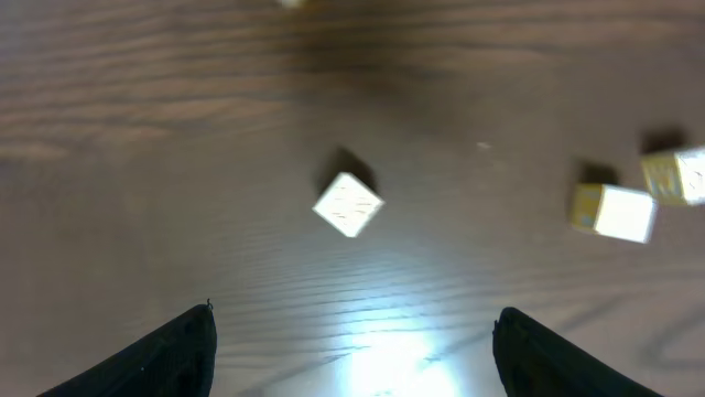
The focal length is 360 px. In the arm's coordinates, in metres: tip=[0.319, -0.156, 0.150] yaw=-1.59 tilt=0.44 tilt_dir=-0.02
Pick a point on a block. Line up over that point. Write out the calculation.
Block: pixel (348, 204)
Going straight down, the gripper lands at: (352, 242)
Offset right in the picture ≈ -0.003 m
Offset up in the picture ≈ 0.028 m
Picture right, in the arm's axes = (cos(yaw), sin(yaw)) = (cos(-1.59), sin(-1.59)) = (-0.019, -1.000)
Picture up, in the arm's axes = (-sin(yaw), cos(yaw)) = (1.000, -0.019)
Move = offset right * picture right + offset up * picture up = -0.003 * (-0.019, -1.000) + 0.028 * (1.000, -0.019) = (0.028, 0.002) m
Target = tip + move = (0.319, -0.156) + (0.028, 0.002) = (0.347, -0.154) m
Length of the move = sqrt(0.028^2 + 0.002^2) = 0.028 m
Lined up to begin with (within 0.02 m)? 0.028 >= 0.02, so no
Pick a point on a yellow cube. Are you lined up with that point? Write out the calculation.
Yellow cube: pixel (674, 169)
Going straight down, the gripper lands at: (352, 242)
Offset right in the picture ≈ 0.201 m
Offset up in the picture ≈ 0.053 m
Picture right, in the arm's axes = (cos(yaw), sin(yaw)) = (cos(-1.59), sin(-1.59)) = (-0.019, -1.000)
Picture up, in the arm's axes = (-sin(yaw), cos(yaw)) = (1.000, -0.019)
Move = offset right * picture right + offset up * picture up = 0.201 * (-0.019, -1.000) + 0.053 * (1.000, -0.019) = (0.049, -0.202) m
Target = tip + move = (0.319, -0.156) + (0.049, -0.202) = (0.368, -0.358) m
Length of the move = sqrt(0.049^2 + (-0.202)^2) = 0.208 m
Lined up (within 0.02 m)? 0.208 >= 0.02, so no
